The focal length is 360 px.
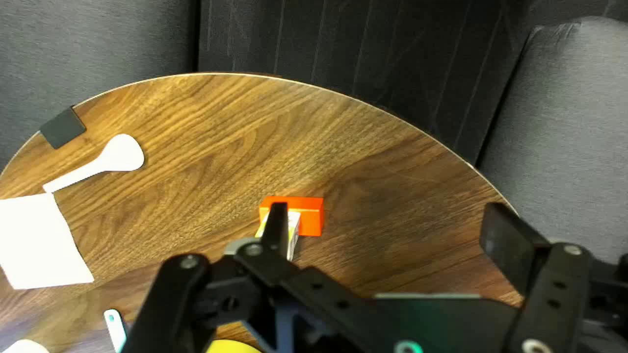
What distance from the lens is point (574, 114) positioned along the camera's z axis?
30.67 inches

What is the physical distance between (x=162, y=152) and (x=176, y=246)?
0.114 metres

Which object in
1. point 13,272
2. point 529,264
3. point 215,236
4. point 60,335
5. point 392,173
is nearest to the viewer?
point 529,264

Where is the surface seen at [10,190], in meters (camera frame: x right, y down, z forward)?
(-0.357, 0.015, 0.420)

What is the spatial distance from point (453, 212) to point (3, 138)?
1.375 metres

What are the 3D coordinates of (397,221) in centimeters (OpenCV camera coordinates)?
(8.2, 4.4, 36.5)

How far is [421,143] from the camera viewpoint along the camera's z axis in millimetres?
333

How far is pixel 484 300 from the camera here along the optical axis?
0.096 m

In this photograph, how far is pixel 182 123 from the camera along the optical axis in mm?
359

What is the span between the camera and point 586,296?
8.8 cm

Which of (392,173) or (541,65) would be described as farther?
(541,65)

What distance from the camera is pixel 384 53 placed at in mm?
1231

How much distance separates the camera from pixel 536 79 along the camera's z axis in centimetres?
85.1

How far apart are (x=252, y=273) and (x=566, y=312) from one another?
79mm

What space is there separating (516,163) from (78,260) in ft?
3.031

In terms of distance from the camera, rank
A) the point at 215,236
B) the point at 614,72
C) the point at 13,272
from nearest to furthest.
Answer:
the point at 215,236 → the point at 13,272 → the point at 614,72

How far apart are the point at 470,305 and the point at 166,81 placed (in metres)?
0.336

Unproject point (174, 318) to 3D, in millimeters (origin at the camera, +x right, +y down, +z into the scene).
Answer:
(-34, 33, 85)

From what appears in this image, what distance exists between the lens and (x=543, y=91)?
2.721 feet

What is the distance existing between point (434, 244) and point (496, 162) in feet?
2.329

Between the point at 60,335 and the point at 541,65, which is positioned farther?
the point at 541,65

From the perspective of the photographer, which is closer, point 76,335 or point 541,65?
point 76,335

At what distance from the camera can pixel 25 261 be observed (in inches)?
17.93
